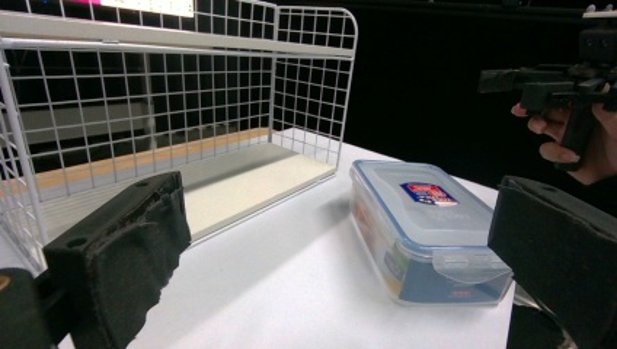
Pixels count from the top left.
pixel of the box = <425, 233>
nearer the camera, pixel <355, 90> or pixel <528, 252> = pixel <528, 252>
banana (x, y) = not in the image
